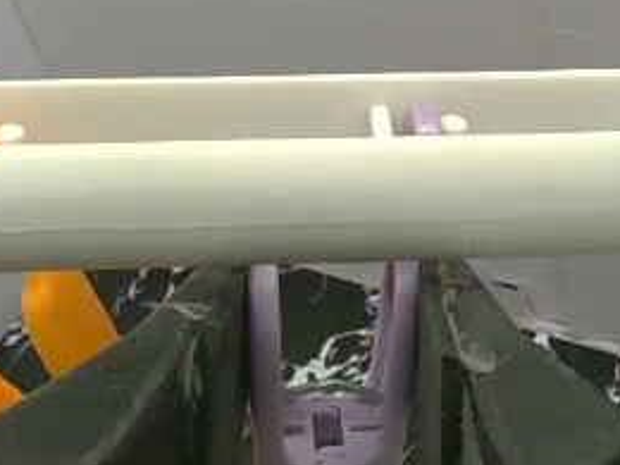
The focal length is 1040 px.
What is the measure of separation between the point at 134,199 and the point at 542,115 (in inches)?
2.32

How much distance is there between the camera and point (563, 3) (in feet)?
1.680

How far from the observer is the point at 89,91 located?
0.454 ft

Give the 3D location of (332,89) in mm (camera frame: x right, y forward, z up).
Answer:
(3, 143, 20)

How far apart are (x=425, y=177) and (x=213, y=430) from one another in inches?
1.67

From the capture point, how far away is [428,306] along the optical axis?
0.118 meters

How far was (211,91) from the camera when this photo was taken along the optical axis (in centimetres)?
14.1

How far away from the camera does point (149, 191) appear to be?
0.127 meters

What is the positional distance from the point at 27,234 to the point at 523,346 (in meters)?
0.061

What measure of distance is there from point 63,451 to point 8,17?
0.725m

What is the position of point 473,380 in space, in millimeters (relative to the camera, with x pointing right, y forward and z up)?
(15, 93, -13)

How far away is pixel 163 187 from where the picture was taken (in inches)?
5.00

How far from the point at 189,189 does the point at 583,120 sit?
0.058m

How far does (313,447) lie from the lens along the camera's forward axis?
0.151 meters

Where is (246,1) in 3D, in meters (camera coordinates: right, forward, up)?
(-0.038, 0.629, 0.142)

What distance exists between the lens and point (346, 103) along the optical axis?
0.144 m

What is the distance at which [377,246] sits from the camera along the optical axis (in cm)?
13.3
